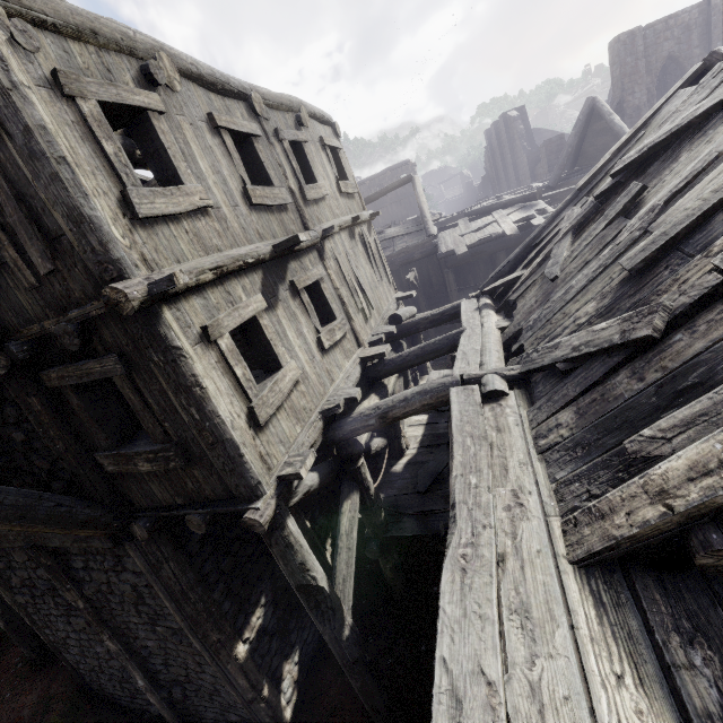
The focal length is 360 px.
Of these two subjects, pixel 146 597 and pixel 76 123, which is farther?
pixel 146 597

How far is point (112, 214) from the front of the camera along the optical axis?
12.1 feet

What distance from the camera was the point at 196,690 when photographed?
22.5ft

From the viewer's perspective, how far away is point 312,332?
21.7 ft

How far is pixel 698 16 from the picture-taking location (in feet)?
68.7

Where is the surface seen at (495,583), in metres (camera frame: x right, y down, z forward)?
(0.95, 1.58, 2.58)

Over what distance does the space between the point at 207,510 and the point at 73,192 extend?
374cm

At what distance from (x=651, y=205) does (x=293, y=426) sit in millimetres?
5642

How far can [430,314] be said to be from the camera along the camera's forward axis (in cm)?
948

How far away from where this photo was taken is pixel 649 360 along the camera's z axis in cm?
309

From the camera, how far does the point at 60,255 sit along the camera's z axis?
144 inches

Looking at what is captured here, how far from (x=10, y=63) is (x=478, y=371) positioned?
585cm

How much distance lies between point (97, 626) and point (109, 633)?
243 millimetres

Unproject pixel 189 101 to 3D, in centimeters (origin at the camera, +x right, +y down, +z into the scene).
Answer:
(-250, -378, 525)

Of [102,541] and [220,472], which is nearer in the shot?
[220,472]

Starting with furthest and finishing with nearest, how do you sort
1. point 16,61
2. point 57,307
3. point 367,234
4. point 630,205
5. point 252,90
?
point 367,234, point 252,90, point 630,205, point 57,307, point 16,61

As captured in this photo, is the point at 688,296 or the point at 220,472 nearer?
the point at 688,296

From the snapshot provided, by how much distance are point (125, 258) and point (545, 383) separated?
4.78 meters

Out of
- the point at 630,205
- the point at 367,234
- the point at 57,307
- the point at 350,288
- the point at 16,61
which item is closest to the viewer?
the point at 16,61

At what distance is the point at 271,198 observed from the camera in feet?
21.1

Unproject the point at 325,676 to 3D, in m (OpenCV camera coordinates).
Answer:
(-0.73, 6.41, 7.37)

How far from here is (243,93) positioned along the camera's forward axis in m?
6.59

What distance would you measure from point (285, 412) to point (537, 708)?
4103 millimetres
